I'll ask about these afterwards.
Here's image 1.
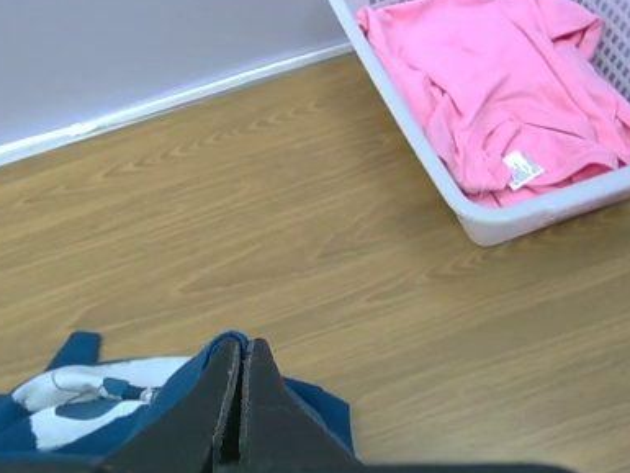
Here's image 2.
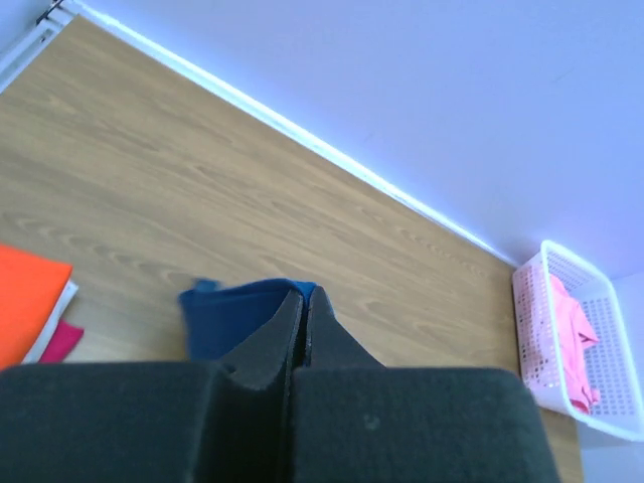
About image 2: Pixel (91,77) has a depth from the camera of 52.6 cm.
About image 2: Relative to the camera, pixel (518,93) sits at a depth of 56.1 cm.
